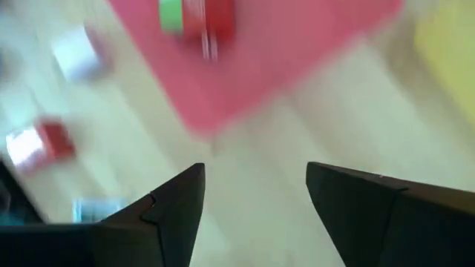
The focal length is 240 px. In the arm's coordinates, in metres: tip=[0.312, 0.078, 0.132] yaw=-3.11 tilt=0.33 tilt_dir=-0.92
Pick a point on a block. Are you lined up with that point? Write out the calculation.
Block: at (79, 60)
Spot straight below the gripper: (274, 139)
Offset right in the picture ≈ -0.204 m
Offset up in the picture ≈ 0.080 m
Picture right, in the arm's axes = (cos(yaw), sin(yaw)) = (cos(-3.11), sin(-3.11)) = (-1.000, -0.032)
Picture up, in the arm's axes = (-sin(yaw), cos(yaw)) = (0.032, -1.000)
Move = offset right * picture right + offset up * picture up = -0.204 * (-1.000, -0.032) + 0.080 * (0.032, -1.000) = (0.207, -0.073) m
Target = tip + move = (0.312, 0.078) + (0.207, -0.073) = (0.519, 0.005) m
Length of the move = sqrt(0.207^2 + (-0.073)^2) = 0.219 m
Lined up (within 0.02 m)? 0.219 >= 0.02, so no
